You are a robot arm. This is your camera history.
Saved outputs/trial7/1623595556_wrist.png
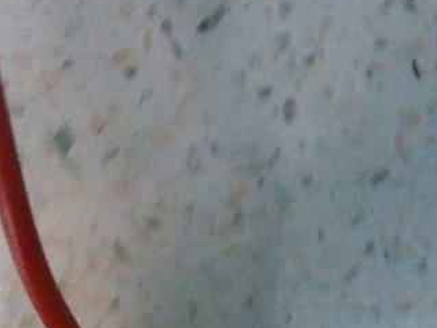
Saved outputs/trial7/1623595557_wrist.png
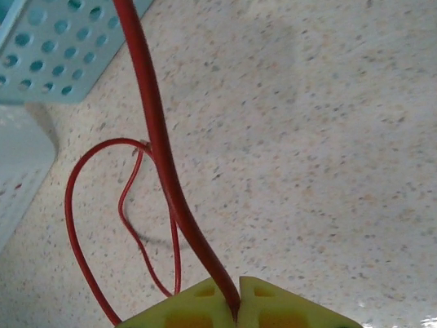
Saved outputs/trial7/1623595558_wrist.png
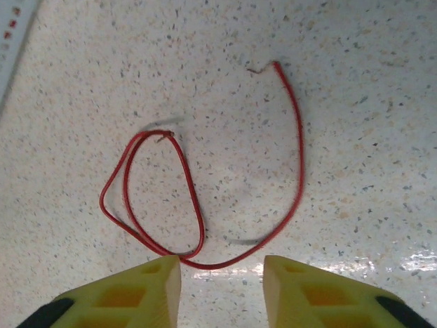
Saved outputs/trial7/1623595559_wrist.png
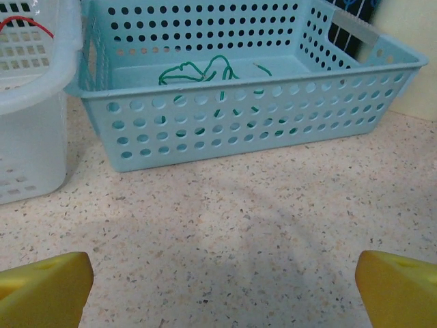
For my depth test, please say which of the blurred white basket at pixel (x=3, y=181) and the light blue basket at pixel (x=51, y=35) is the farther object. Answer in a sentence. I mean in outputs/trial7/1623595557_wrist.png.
Ranking the blurred white basket at pixel (x=3, y=181) and the light blue basket at pixel (x=51, y=35) by depth, the farther comes out as the blurred white basket.
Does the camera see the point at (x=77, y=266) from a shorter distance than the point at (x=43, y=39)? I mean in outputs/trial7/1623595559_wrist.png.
yes
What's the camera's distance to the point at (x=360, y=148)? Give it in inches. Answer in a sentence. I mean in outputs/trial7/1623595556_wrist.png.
The point at (x=360, y=148) has a depth from the camera of 4 in.
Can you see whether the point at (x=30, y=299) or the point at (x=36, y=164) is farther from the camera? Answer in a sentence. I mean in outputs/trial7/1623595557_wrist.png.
Looking at the point at (x=30, y=299) and the point at (x=36, y=164), the one further back is the point at (x=30, y=299).
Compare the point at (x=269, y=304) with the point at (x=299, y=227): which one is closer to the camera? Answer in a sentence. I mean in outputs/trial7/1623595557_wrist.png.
Between the point at (x=299, y=227) and the point at (x=269, y=304), the nearer to the camera turns out to be the point at (x=269, y=304).
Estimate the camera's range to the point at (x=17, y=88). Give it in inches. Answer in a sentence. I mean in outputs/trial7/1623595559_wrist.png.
The z-distance from the camera to the point at (x=17, y=88) is 5 in.
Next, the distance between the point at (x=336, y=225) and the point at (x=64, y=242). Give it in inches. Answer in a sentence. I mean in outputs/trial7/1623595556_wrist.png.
The point at (x=64, y=242) lies at a distance from the point at (x=336, y=225) of about 2 in.
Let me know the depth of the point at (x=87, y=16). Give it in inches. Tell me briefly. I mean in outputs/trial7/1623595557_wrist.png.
The point at (x=87, y=16) is at a depth of 7 in.
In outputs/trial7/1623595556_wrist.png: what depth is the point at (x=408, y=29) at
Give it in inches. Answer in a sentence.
In camera coordinates, the point at (x=408, y=29) has a depth of 3 in.
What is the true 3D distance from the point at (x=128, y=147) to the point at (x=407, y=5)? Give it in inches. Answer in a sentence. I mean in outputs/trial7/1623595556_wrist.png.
In the real scene, the point at (x=128, y=147) and the point at (x=407, y=5) are separated by 2 in, point to point.
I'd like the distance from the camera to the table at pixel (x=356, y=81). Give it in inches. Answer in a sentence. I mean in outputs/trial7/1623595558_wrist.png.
Measured from the camera, the table at pixel (x=356, y=81) is 6 in away.
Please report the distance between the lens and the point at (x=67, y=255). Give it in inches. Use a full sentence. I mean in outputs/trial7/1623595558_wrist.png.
The distance between the camera and the point at (x=67, y=255) comes out to 11 in.
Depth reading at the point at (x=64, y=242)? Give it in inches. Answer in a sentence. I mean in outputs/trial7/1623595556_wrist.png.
The distance between the lens and the point at (x=64, y=242) is 3 in.
